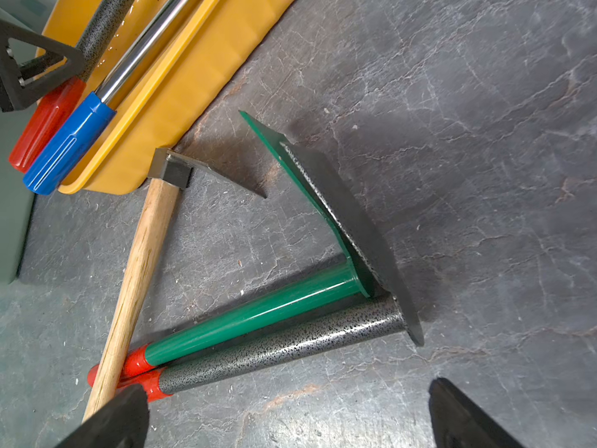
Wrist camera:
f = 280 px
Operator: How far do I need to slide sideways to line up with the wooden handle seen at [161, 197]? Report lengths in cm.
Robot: left: 12.5 centimeters
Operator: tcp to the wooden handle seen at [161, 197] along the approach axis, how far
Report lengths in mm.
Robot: 208 millimeters
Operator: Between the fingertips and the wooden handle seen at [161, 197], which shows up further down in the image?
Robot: the fingertips
